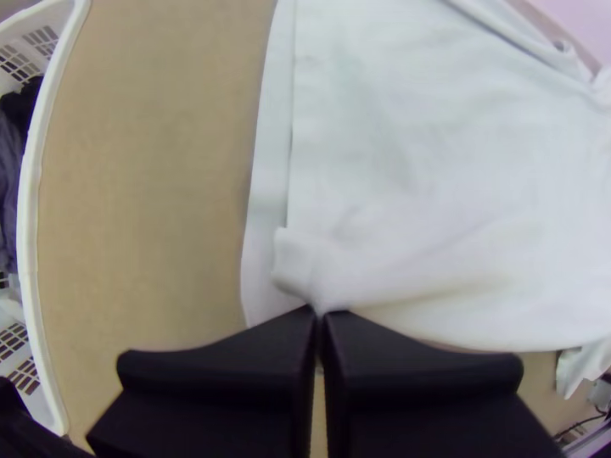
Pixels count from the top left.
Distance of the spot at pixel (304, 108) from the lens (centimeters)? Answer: 21.5 centimeters.
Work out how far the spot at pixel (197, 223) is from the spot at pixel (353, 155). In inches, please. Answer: 5.2 inches.
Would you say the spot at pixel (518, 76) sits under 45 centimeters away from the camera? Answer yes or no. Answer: Yes.
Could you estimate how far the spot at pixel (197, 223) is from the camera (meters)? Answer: 0.214 meters.
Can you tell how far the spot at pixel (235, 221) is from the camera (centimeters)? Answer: 21.7 centimeters.
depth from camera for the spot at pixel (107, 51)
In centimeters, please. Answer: 19.4 centimeters.
